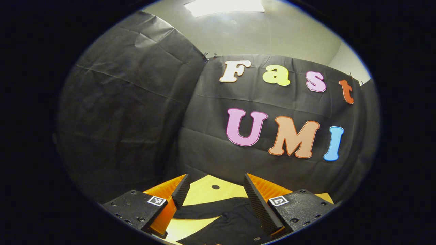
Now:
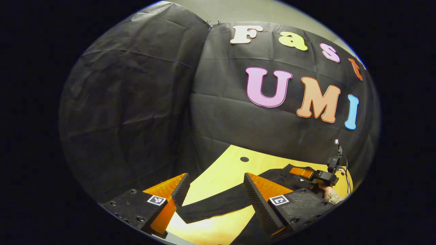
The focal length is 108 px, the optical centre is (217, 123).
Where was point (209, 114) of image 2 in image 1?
[193, 146]
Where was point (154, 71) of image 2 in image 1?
[150, 105]
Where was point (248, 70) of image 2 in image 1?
[229, 111]
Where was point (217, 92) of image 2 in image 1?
[201, 128]
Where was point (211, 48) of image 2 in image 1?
[203, 85]
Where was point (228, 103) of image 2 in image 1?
[209, 139]
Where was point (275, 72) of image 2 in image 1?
[252, 114]
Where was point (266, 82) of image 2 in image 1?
[243, 123]
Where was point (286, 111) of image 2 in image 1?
[259, 149]
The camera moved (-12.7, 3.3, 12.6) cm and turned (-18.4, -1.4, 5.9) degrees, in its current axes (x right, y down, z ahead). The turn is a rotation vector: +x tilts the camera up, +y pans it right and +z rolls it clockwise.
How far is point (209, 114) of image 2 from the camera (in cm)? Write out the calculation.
Match in image 1: (193, 146)
Lens distortion: too large to triangulate
Depth by eye ≈ 86.5 cm
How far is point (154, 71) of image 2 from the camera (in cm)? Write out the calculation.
Match in image 1: (150, 105)
Lens distortion: too large to triangulate
Depth by eye ≈ 45.6 cm
